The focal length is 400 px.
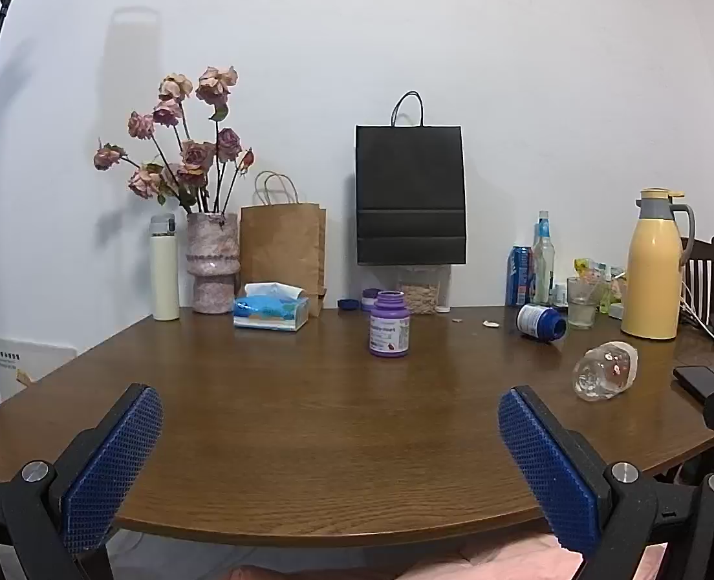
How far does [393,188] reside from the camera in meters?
0.882

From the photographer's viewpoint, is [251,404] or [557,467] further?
[251,404]

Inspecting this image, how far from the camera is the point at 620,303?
2.937 feet

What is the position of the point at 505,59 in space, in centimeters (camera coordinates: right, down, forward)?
(44.9, -66.7, 97.1)

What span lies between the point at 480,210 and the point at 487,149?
0.569 feet

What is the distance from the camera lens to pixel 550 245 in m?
1.020

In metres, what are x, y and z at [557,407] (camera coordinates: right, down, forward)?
(0.244, 0.143, 0.425)

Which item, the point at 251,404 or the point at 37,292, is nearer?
the point at 251,404

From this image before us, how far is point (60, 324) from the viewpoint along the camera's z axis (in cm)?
97.0

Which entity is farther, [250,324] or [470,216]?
[470,216]

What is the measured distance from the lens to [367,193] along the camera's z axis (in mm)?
886

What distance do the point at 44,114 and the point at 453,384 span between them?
1323 millimetres

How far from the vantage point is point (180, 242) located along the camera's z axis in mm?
944

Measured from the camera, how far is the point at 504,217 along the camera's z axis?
1041mm

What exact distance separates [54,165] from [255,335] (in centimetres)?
85.5

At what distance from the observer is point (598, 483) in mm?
65

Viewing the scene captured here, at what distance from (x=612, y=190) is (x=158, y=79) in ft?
4.614
